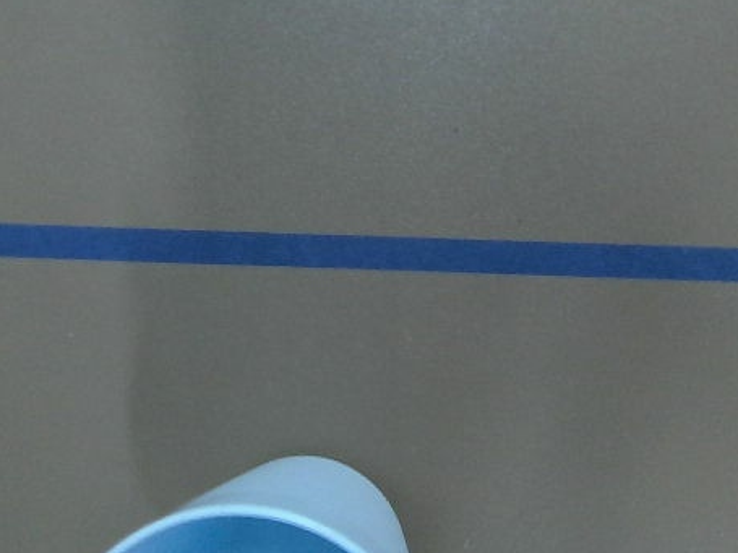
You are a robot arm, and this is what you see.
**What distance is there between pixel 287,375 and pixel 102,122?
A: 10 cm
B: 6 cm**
A

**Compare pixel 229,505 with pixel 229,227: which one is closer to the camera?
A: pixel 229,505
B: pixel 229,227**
A

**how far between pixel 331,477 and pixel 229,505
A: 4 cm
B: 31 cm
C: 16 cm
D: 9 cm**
A

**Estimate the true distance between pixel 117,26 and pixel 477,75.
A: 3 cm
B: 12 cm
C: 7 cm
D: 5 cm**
B

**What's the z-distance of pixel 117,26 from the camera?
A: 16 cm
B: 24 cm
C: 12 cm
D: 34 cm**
B

